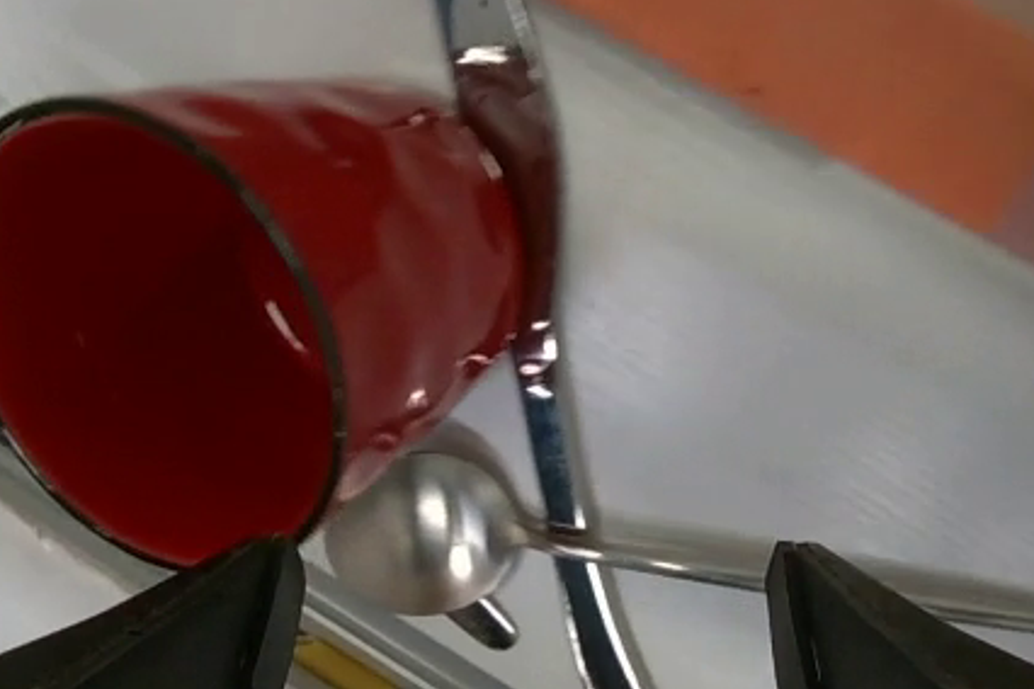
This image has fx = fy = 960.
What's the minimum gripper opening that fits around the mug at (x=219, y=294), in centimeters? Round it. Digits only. 8
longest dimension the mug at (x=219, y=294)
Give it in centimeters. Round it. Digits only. 12
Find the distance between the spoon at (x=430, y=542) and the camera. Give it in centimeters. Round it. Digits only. 26
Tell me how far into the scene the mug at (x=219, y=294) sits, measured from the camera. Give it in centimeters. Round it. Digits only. 23
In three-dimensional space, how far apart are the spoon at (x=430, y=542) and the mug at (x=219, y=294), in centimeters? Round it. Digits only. 8
